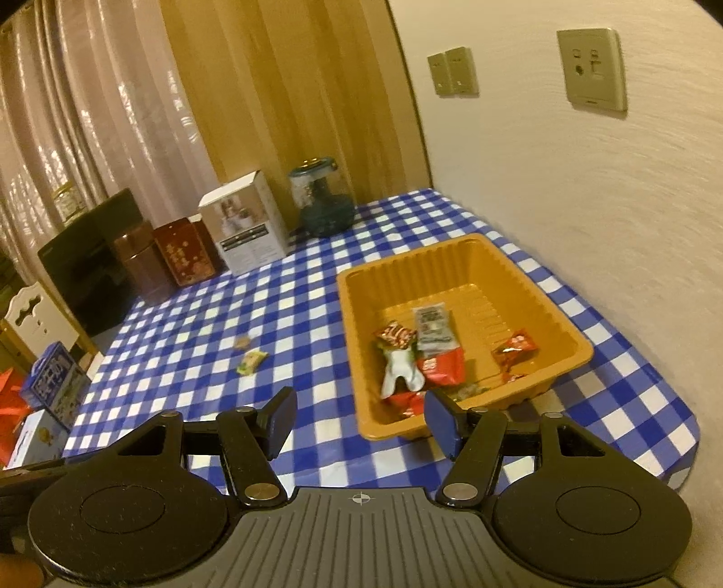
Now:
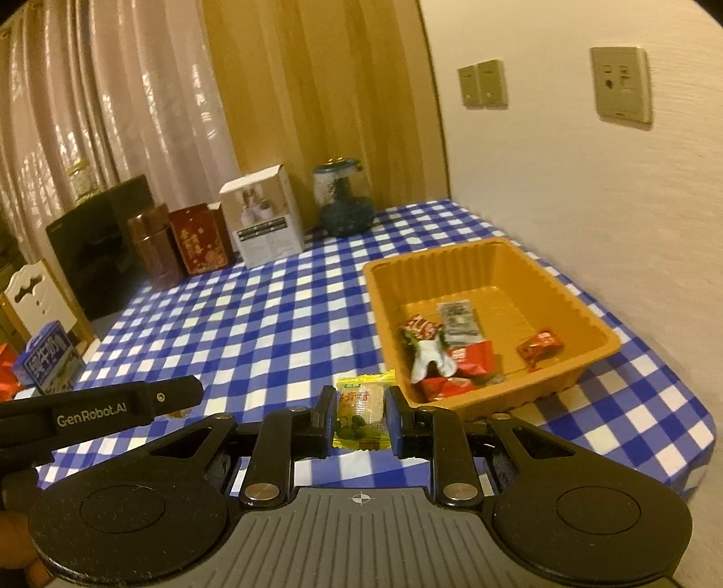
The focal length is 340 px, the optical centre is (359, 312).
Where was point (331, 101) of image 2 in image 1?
[302, 101]
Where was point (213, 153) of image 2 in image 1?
[197, 156]
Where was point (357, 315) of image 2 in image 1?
[337, 323]
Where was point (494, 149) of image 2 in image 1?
[469, 138]
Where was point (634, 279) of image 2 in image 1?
[614, 274]
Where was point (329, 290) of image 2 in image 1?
[310, 296]
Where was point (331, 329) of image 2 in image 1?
[312, 339]
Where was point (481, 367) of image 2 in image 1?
[451, 377]
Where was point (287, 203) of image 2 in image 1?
[266, 210]
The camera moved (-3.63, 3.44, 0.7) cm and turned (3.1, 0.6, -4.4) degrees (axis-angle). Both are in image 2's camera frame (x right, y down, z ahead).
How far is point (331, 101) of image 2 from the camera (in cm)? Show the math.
Match in image 1: (302, 101)
Lens distortion: too large to triangulate
Depth ≈ 66.7 cm
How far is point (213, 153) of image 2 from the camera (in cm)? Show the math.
Match in image 1: (197, 156)
Lens distortion: too large to triangulate
Depth ≈ 139.0 cm
